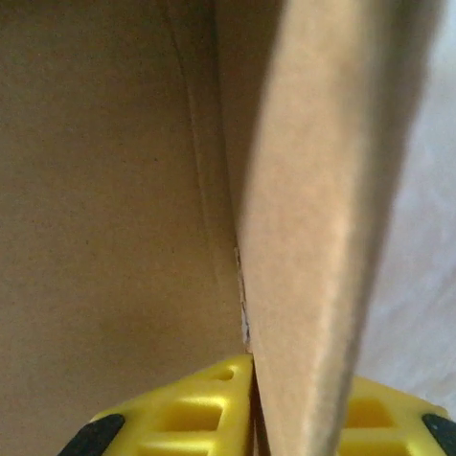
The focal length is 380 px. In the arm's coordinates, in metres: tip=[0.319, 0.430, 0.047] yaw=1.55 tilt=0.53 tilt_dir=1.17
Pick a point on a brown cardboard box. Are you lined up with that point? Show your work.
Brown cardboard box: pixel (102, 296)
Spot straight below the gripper: (219, 287)
Error right in the image ≈ -0.032 m
Error up in the image ≈ 0.009 m (measured parallel to the ground, though from here the point appears below the landing spot)
Image right, in the arm's axes = (cos(yaw), sin(yaw)) = (cos(1.55), sin(1.55)) = (0.021, 1.000)
Image up, in the arm's axes = (-sin(yaw), cos(yaw)) = (-1.000, 0.021)
Move = error right × image right + error up × image up = -0.032 × (0.021, 1.000) + 0.009 × (-1.000, 0.021) = (-0.010, -0.032) m
New position = tip + move = (0.319, 0.430) + (-0.010, -0.032) = (0.309, 0.398) m
Length of the move = √((-0.010)² + (-0.032)²) = 0.034 m
Lined up (within 0.02 m)? 0.034 ≥ 0.02, so no
